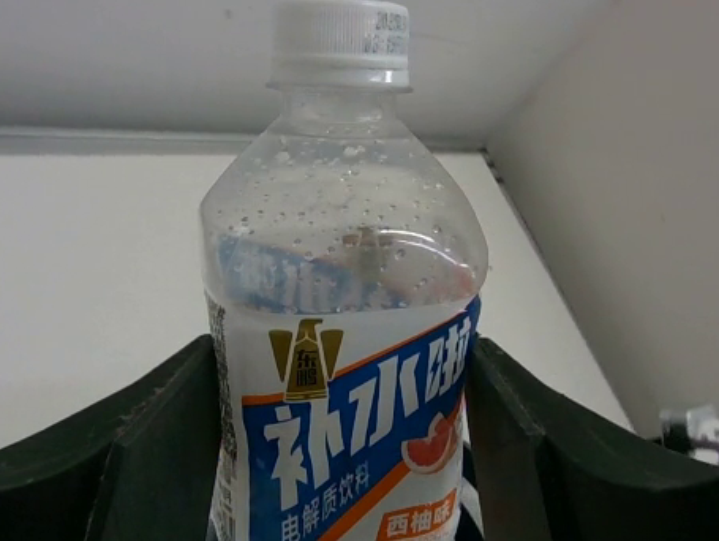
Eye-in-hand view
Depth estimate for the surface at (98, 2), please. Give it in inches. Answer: 21.8 in.
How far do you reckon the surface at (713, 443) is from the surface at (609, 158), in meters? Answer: 0.499 m.
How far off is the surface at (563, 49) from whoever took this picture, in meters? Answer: 0.881 m.
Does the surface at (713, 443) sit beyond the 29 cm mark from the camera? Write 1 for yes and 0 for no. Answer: 1
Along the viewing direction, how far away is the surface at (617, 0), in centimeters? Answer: 82.0 cm.
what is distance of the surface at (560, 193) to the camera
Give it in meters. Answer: 0.928 m.
